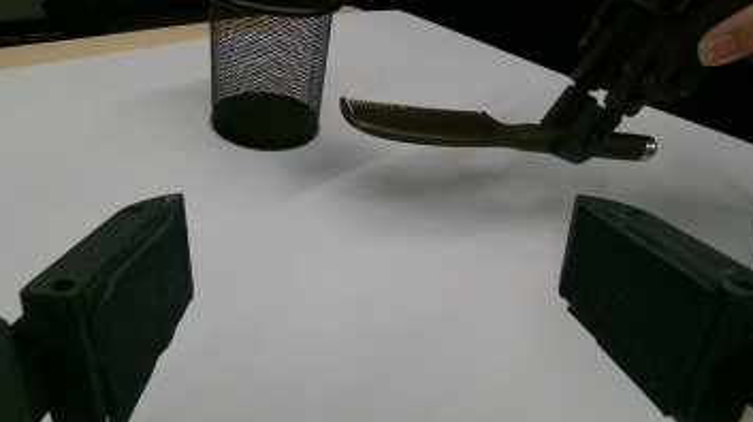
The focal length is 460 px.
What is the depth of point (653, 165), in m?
0.42
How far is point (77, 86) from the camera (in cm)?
36.6
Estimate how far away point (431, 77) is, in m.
0.50
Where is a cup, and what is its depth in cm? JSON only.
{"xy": [274, 9], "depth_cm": 27.1}
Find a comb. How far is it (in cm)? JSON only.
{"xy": [408, 124], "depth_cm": 28.3}
